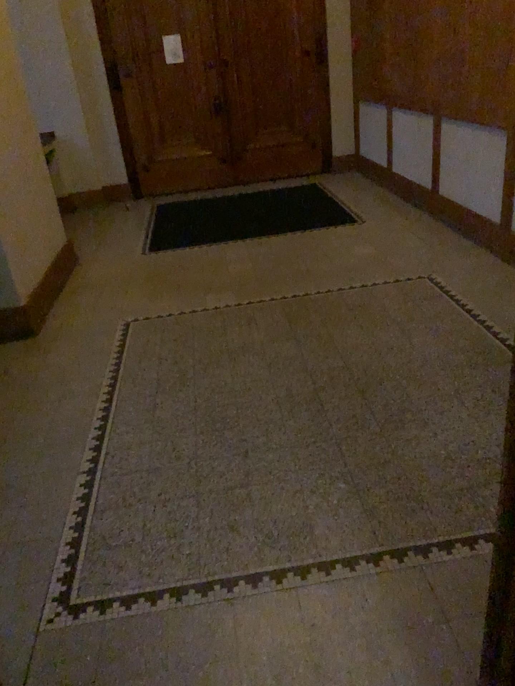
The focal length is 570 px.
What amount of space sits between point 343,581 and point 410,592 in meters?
0.20

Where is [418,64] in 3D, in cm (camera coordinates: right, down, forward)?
(140, -235, 497)

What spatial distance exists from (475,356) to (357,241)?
2110mm

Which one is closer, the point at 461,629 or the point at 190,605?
the point at 461,629

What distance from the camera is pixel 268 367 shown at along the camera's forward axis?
10.1ft

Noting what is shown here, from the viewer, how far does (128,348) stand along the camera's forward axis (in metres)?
3.46

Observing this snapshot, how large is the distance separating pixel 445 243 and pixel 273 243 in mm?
1420

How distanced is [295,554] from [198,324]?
2.01 meters

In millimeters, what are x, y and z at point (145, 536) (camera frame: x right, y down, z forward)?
(-399, 718, 2051)

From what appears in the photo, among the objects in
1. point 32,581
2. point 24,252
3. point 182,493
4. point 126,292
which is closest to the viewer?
point 32,581

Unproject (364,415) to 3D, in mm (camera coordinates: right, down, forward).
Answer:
(486, 358, 2570)

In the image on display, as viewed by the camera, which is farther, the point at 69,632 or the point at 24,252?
the point at 24,252

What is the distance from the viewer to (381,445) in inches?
93.2

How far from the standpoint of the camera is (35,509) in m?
2.24

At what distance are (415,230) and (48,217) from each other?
9.83 ft

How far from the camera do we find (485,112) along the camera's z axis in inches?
158

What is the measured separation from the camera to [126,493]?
7.46 feet

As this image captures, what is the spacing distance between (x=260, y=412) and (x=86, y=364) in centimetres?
122

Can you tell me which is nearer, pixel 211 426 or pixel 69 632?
pixel 69 632

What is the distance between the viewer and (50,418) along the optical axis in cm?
285

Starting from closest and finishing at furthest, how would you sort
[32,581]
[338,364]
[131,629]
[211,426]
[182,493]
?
[131,629] → [32,581] → [182,493] → [211,426] → [338,364]

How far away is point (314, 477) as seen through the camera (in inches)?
88.3

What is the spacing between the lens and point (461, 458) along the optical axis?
87.9 inches
